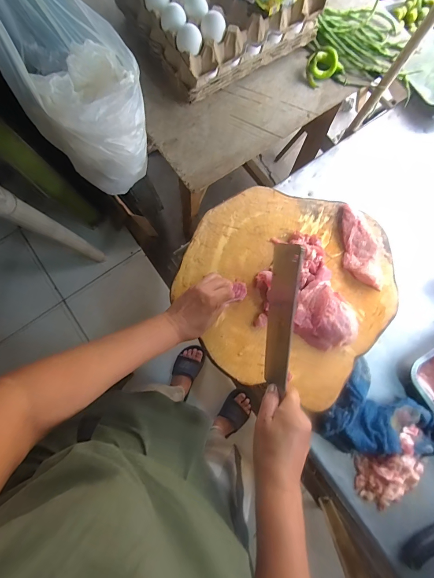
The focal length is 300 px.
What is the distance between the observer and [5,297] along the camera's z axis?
4.100 ft

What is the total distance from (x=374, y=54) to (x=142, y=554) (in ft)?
2.709

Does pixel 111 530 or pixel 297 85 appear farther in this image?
pixel 297 85

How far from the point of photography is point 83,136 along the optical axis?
1.434 ft

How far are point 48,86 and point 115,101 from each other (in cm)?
8.8

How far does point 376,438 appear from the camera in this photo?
0.604 metres

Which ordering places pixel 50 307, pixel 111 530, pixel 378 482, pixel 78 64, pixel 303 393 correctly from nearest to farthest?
1. pixel 111 530
2. pixel 78 64
3. pixel 303 393
4. pixel 378 482
5. pixel 50 307

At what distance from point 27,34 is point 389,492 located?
3.377ft

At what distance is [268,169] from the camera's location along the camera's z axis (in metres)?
1.461

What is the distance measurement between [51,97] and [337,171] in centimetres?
63.7

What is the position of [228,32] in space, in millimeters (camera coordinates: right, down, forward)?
(20, -432, 458)

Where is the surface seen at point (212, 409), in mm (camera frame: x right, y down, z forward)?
(-18, 479, 1276)

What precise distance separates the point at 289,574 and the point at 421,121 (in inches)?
37.04

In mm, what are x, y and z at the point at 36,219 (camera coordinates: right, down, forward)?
(-498, -199, 820)

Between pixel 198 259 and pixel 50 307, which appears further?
pixel 50 307

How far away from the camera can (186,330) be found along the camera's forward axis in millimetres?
480

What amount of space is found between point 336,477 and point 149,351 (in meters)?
0.466

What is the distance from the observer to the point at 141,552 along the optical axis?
20.8 centimetres

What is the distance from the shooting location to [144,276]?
131.9 centimetres

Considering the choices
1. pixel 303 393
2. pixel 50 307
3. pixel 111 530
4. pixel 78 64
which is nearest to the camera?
pixel 111 530

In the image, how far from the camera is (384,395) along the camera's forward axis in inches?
26.08

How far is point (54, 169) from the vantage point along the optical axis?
0.899 meters
